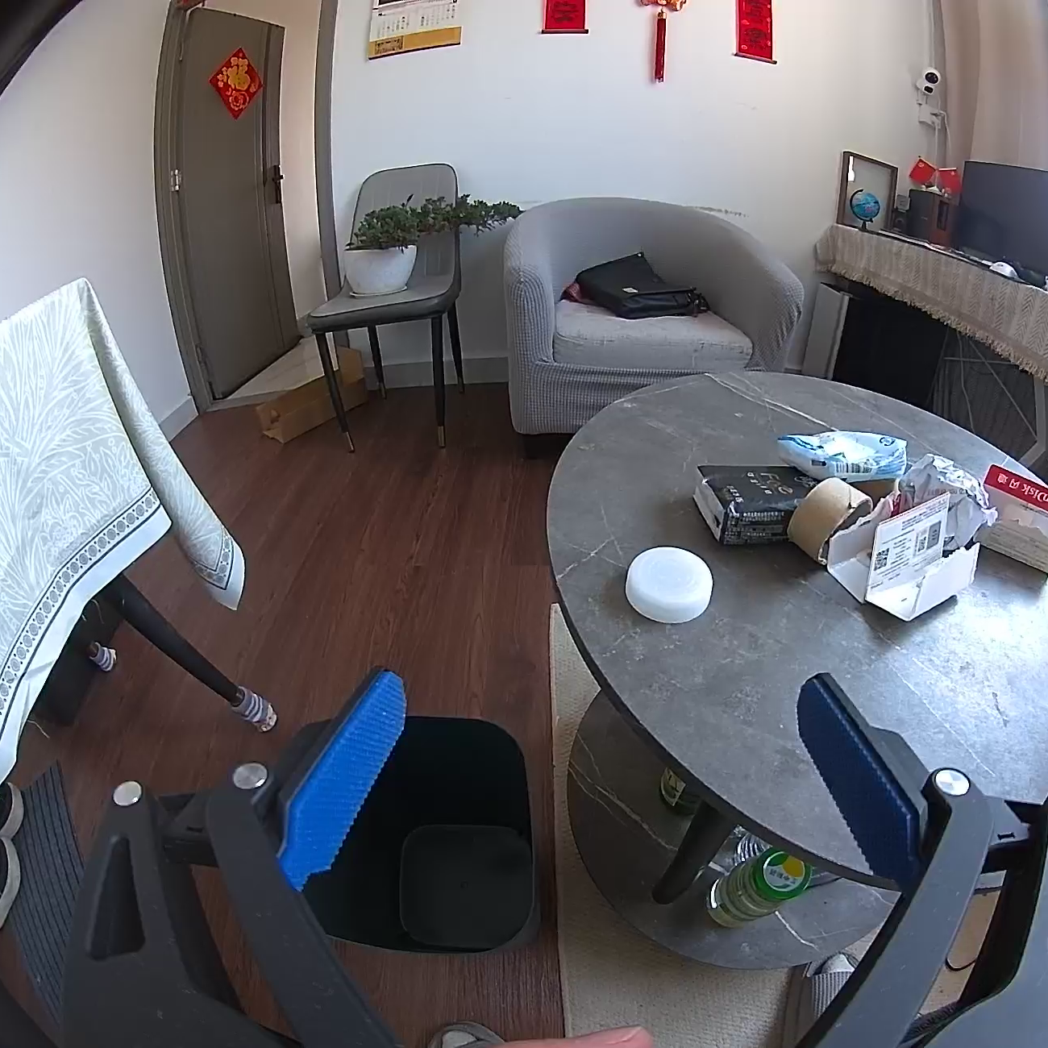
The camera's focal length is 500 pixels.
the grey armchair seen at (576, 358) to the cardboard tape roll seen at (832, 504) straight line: 94.9 centimeters
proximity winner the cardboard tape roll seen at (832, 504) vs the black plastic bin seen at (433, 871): The cardboard tape roll
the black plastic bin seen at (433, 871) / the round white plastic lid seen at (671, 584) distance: 57.4 centimeters
